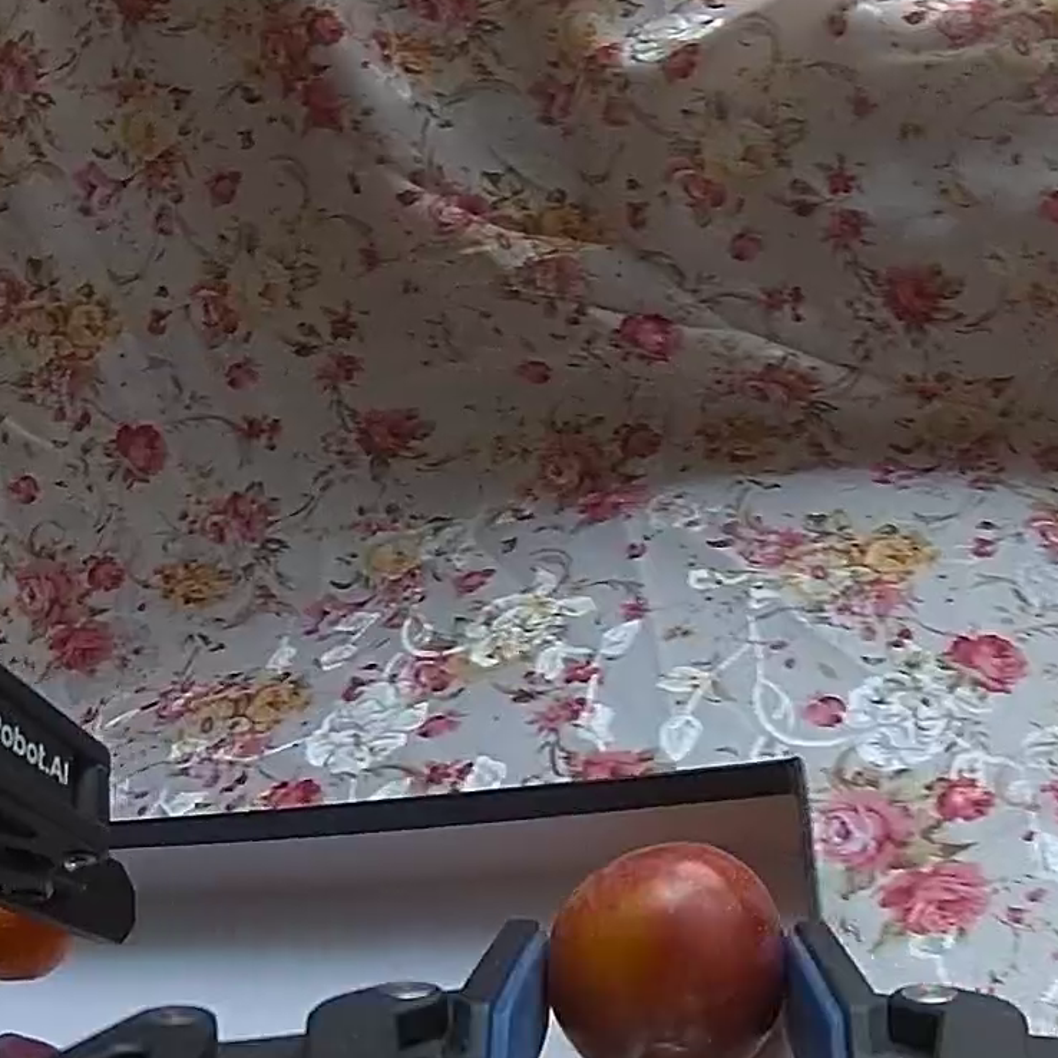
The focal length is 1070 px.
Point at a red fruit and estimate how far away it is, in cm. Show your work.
Location: (670, 944)
Edge pixels: (585, 881), (754, 1051)
Apparent span = √((754 - 585)² + (1051 - 881)²) = 240 px
Actual span ≈ 3.0 cm
Depth = focal length × actual span / apparent span = 1070 × 3.0 / 240 = 13.4 cm
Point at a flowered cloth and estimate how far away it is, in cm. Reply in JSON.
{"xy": [374, 257], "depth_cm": 41.4}
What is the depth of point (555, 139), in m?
0.395
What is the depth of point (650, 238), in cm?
40.0
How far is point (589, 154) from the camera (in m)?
0.392
